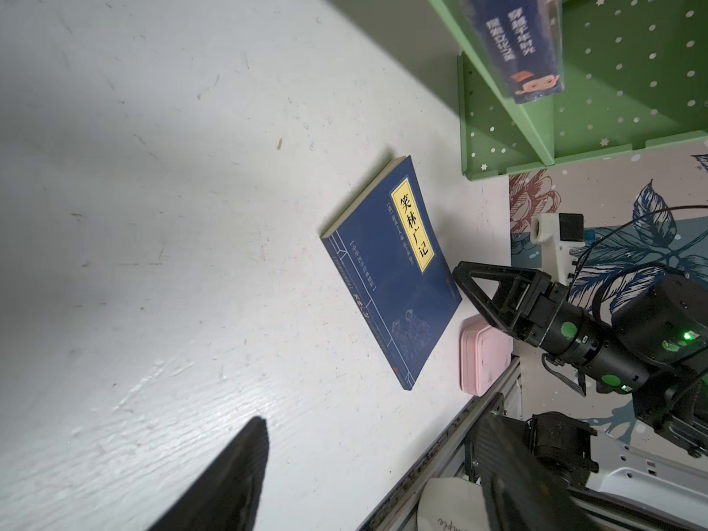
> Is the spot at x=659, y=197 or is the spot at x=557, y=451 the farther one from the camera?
the spot at x=659, y=197
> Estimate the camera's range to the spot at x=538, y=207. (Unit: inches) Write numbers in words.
twenty-eight inches
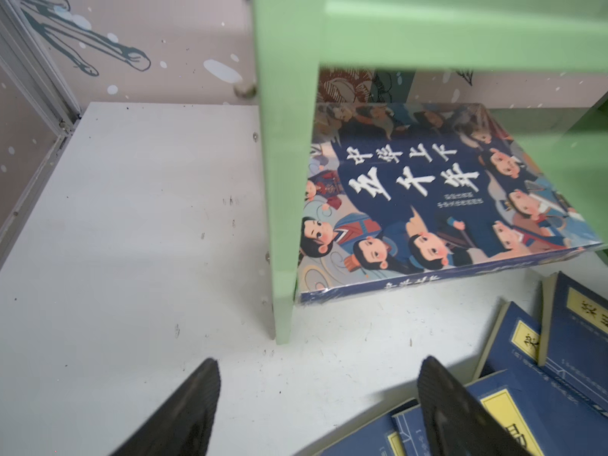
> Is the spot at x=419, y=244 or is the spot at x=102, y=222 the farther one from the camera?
the spot at x=102, y=222
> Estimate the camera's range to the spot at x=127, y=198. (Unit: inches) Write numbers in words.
fourteen inches
